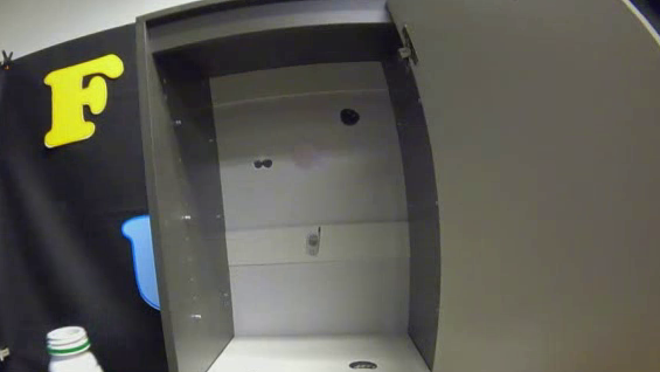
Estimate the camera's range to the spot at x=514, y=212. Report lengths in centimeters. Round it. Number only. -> 27
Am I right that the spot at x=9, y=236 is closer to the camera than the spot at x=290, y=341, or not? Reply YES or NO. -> NO
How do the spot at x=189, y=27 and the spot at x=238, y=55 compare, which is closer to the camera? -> spot at x=189, y=27
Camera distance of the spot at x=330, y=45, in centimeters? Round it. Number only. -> 60
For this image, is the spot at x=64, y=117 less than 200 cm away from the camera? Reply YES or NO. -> YES
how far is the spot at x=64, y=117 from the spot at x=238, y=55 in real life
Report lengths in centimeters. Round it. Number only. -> 63
